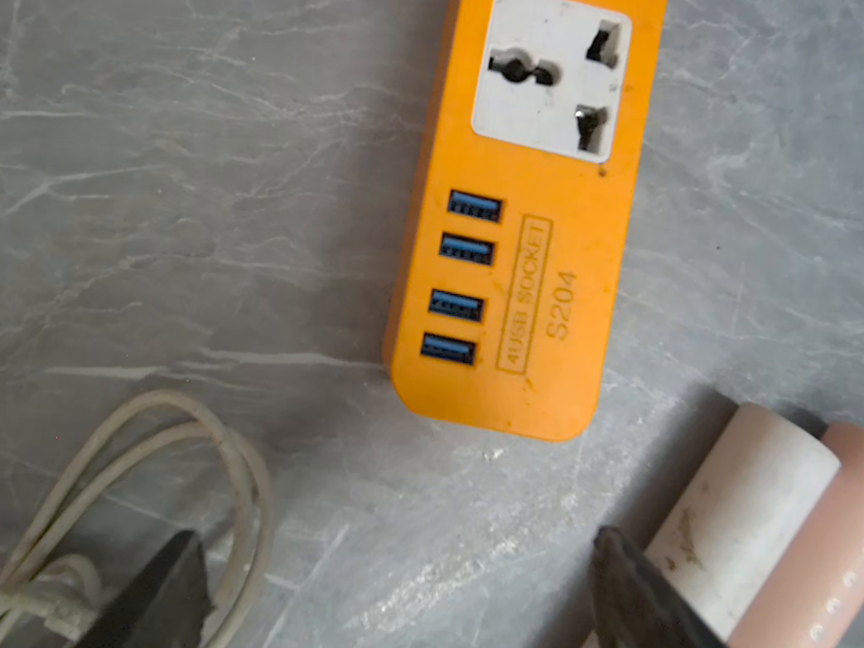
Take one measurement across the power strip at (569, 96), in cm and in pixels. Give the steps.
Physical span ≈ 4.9 cm
Edges: (439, 73), (646, 110)
Apparent span = √((646 - 439)² + (110 - 73)²) = 210 px
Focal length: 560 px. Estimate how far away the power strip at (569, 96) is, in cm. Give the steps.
Depth = focal length × physical span / apparent span = 560 × 4.9 / 210 = 13.1 cm
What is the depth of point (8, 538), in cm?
14.7
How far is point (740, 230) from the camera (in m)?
0.163
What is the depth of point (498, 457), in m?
0.157
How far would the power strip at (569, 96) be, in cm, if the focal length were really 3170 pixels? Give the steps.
Depth = focal length × physical span / apparent span = 3170 × 4.9 / 210 = 74.0 cm
